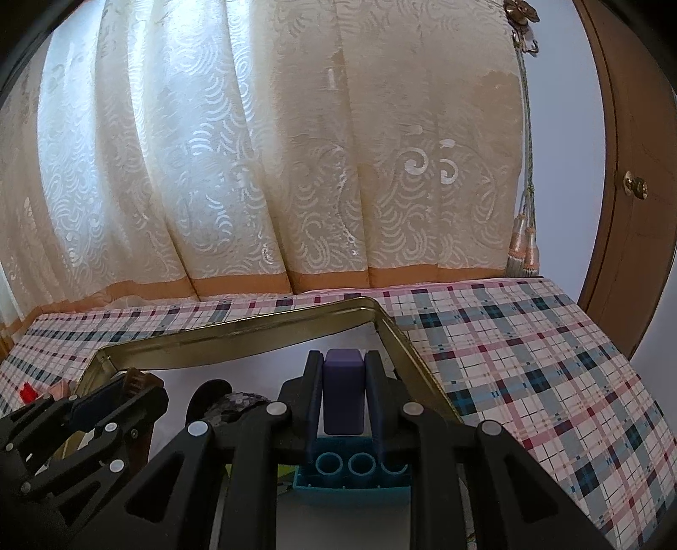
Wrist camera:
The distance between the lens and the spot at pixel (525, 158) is 27.6 cm.
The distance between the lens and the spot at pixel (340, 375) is 11.0 cm.
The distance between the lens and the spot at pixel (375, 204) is 27.5 cm.
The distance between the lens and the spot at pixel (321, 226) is 29.1 cm.
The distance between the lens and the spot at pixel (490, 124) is 21.1 cm.
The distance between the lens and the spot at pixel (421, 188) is 25.8 cm.
